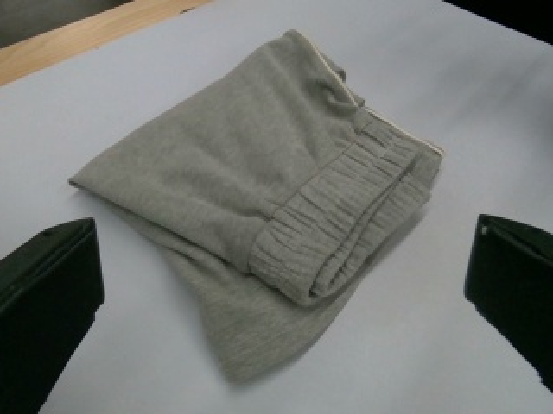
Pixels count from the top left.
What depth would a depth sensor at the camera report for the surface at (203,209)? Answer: about 22.9 centimetres
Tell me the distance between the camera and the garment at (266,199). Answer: about 24.3 centimetres
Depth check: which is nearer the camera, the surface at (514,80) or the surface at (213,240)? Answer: the surface at (213,240)
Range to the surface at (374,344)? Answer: about 22.5 centimetres
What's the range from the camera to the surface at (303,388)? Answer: about 20.5 centimetres
